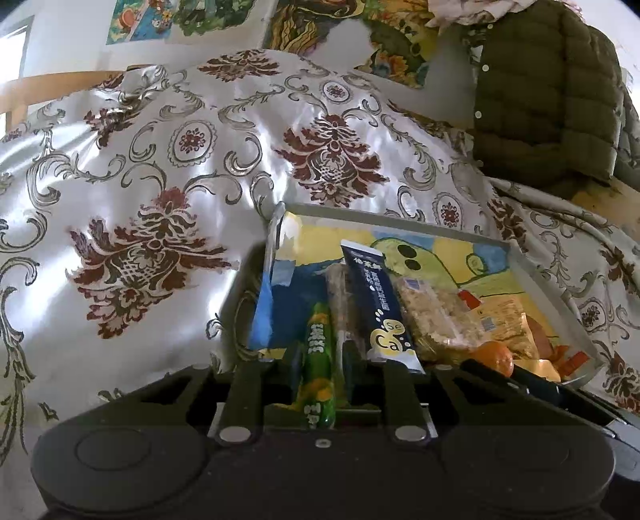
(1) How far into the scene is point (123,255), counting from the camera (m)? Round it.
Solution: ~0.22 m
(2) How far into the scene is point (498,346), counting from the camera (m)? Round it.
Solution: ~0.18 m
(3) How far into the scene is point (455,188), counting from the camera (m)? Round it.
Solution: ~0.46 m
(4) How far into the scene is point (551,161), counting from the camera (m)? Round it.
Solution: ~0.49 m
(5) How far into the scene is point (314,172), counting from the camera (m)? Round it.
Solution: ~0.39 m
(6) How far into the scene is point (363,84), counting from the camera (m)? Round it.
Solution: ~0.53 m
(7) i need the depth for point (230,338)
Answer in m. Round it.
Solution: ~0.19 m
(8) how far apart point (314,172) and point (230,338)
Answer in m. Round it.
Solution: ~0.28 m
